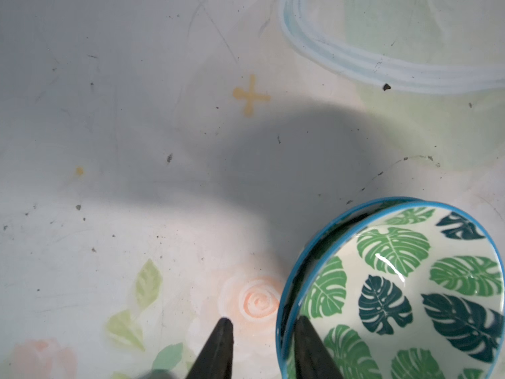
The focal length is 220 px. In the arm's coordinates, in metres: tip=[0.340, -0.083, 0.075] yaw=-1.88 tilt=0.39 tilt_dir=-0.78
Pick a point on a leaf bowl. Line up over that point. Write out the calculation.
Leaf bowl: pixel (402, 297)
Where the gripper would land: (247, 255)
Error right in the picture ≈ 0.096 m
Error up in the picture ≈ -0.023 m
Picture right, in the arm's axes = (cos(yaw), sin(yaw)) = (cos(-1.88), sin(-1.88)) = (-0.304, -0.953)
Picture up, in the arm's axes = (-sin(yaw), cos(yaw)) = (0.953, -0.304)
Move = error right × picture right + error up × picture up = 0.096 × (-0.304, -0.953) + (-0.023) × (0.953, -0.304) = (-0.051, -0.084) m
Target = tip + move = (0.340, -0.083) + (-0.051, -0.084) = (0.289, -0.167) m
Distance to move = √((-0.051)² + (-0.084)²) = 0.098 m
Lined up before moving (within 0.02 m)? 0.098 ≥ 0.02, so no
